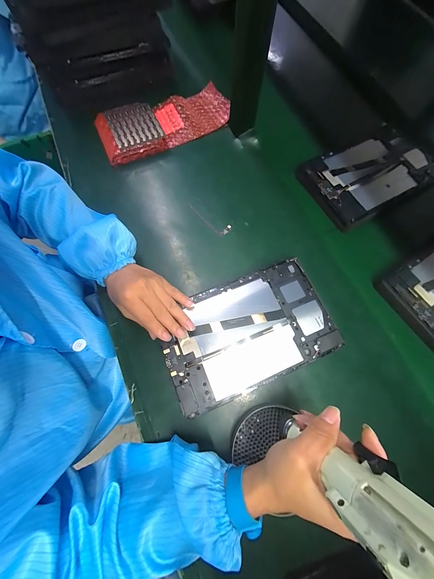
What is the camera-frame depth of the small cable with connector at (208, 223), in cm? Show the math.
Edge pixels: (188, 207), (231, 228)
True span across the view ≈ 8.8 cm
Span in pixels = √((231 − 188)² + (228 − 207)²) = 48 px
Focal length ≈ 210 px
Depth = focal length × true span / span in pixels = 210 × 8.8 / 48 = 38.5 cm
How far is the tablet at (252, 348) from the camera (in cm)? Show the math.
Edge pixels: (169, 371), (320, 300)
True span across the view ≈ 23.9 cm
Span in pixels = √((320 − 169)² + (371 − 300)²) = 167 px
Depth = focal length × true span / span in pixels = 210 × 23.9 / 167 = 30.1 cm
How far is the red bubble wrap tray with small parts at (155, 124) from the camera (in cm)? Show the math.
Edge pixels: (101, 143), (230, 101)
True span across the view ≈ 28.2 cm
Span in pixels = √((230 − 101)² + (143 − 101)²) = 136 px
Depth = focal length × true span / span in pixels = 210 × 28.2 / 136 = 43.5 cm
